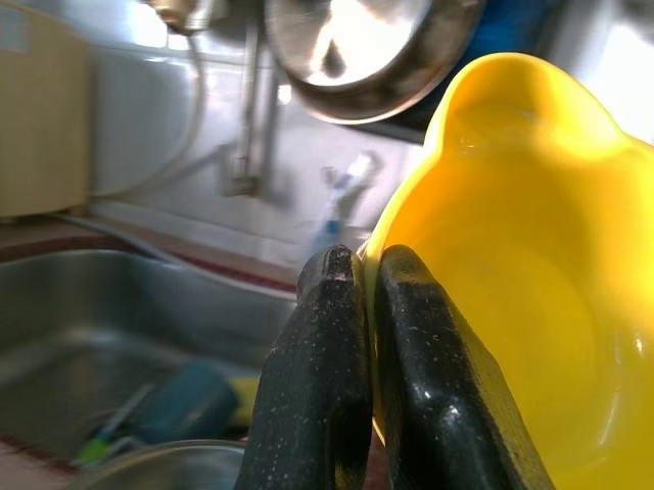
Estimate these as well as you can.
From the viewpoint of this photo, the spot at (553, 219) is 0.15 m away.
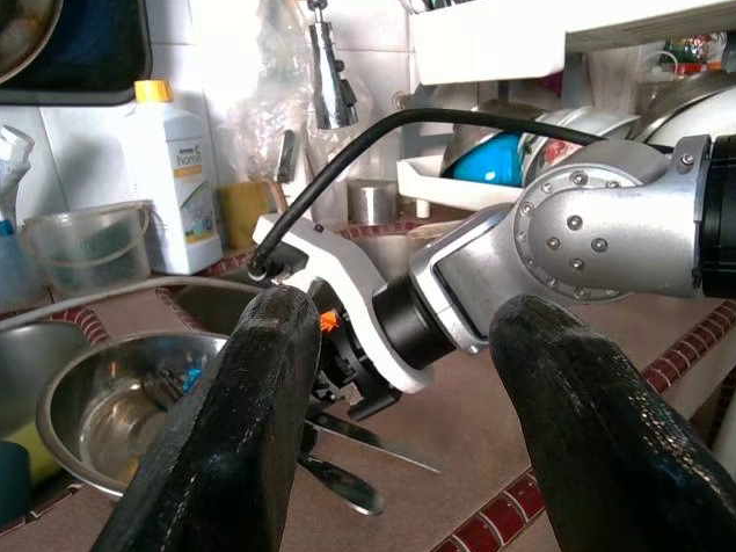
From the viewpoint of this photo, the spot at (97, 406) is 0.26 m away.
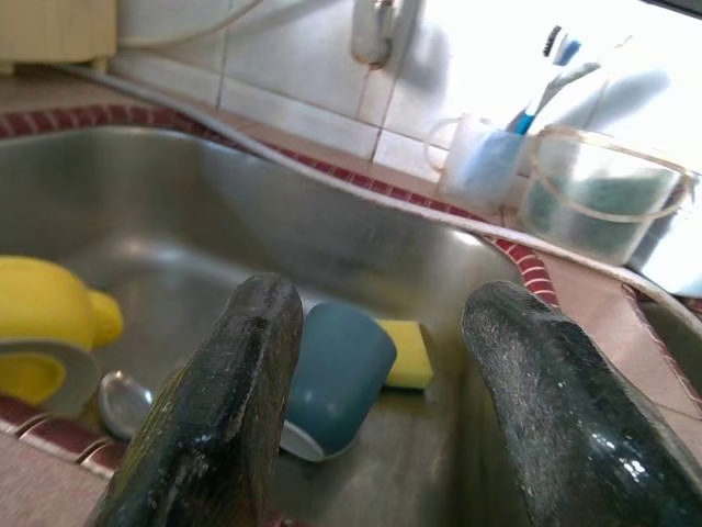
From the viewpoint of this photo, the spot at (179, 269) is 0.45 m away.
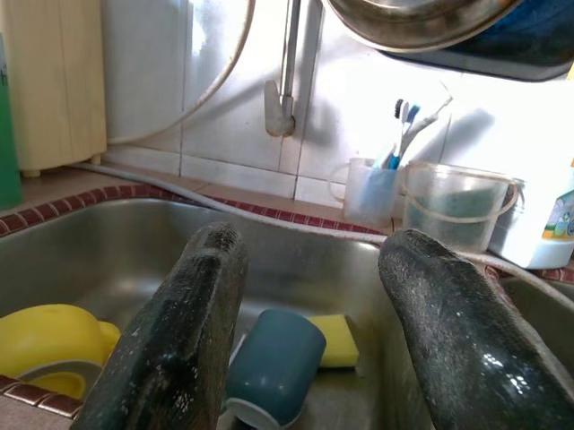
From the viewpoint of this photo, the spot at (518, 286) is 0.39 m away.
